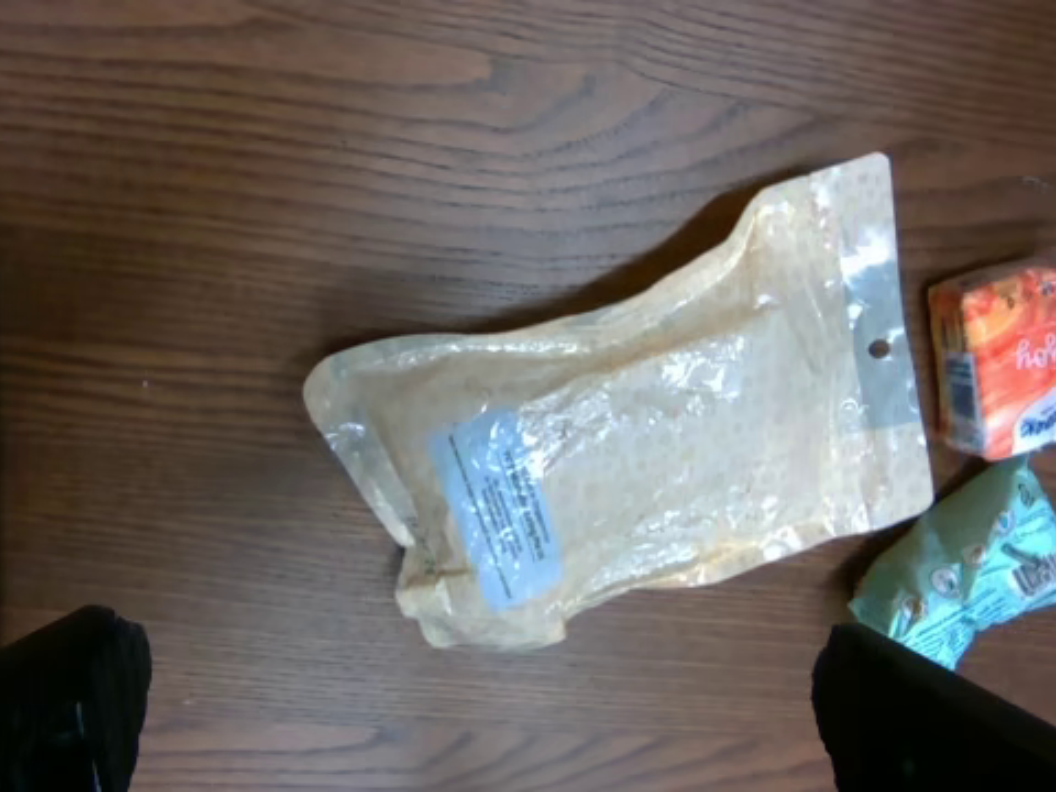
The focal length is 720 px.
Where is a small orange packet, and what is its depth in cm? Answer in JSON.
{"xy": [1010, 311], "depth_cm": 27.9}
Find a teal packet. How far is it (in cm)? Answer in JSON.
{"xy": [977, 568], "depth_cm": 29.5}
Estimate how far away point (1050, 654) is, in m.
0.356
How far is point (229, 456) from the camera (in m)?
0.283
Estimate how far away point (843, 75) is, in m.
0.278
